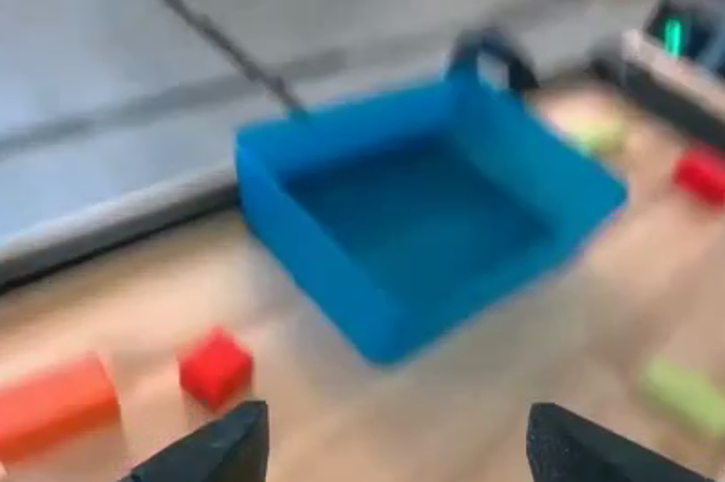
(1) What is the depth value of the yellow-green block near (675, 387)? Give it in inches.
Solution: 15.8 in.
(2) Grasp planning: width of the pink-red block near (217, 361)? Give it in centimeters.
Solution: 4.0 cm.
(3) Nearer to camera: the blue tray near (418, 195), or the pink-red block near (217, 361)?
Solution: The pink-red block.
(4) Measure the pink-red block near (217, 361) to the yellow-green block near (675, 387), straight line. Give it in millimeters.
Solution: 308 mm.
